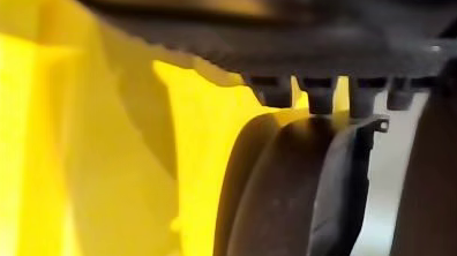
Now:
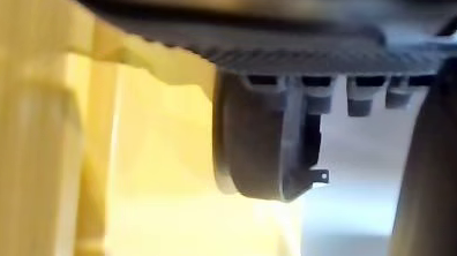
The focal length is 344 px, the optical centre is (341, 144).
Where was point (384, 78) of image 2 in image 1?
on the gripper
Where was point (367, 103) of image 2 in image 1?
on the gripper
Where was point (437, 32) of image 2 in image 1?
on the gripper
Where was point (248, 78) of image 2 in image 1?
on the gripper
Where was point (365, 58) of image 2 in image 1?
on the gripper
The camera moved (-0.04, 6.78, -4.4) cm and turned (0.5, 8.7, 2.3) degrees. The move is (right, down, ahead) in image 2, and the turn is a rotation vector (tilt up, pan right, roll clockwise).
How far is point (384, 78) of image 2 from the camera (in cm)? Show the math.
In image 1: it moves with the camera, so can't triangulate
Estimated depth ≈ 10.1 cm
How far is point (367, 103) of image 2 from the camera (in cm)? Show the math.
In image 1: it moves with the camera, so can't triangulate
Estimated depth ≈ 12.6 cm
